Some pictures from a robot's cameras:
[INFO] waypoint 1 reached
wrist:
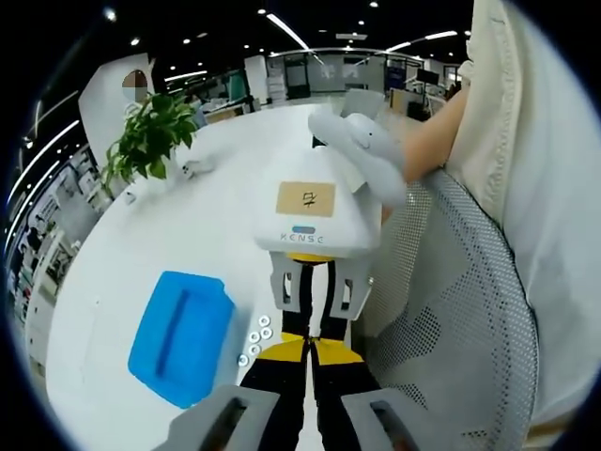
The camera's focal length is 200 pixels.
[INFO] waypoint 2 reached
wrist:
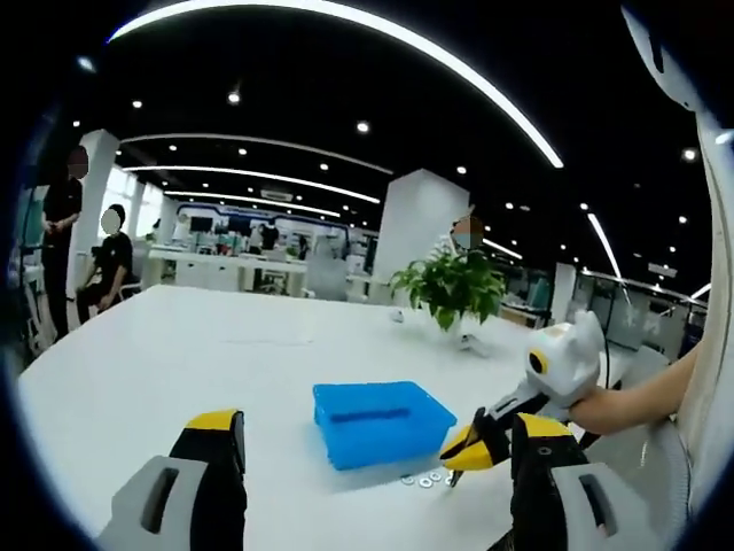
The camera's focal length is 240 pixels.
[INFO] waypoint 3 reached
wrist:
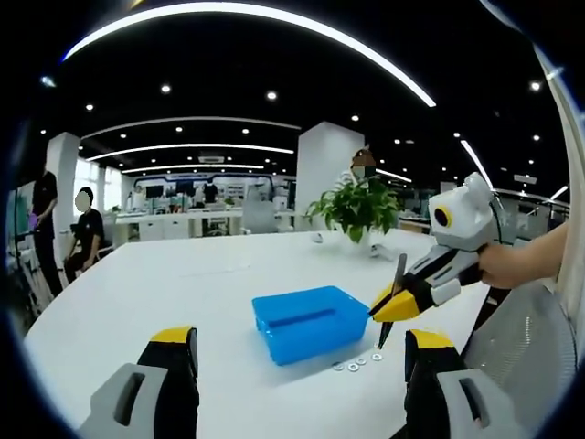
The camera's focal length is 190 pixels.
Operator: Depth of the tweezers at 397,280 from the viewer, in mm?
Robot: It's about 190 mm away.
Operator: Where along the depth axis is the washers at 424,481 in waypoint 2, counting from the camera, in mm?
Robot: Estimated at 221 mm.
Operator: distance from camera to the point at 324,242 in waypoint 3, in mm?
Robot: 1040 mm from the camera.
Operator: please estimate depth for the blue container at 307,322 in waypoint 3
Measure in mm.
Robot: 330 mm.
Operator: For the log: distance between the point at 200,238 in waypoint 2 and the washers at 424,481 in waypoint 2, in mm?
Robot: They're about 5453 mm apart.
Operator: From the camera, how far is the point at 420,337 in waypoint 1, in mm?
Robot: 182 mm from the camera.
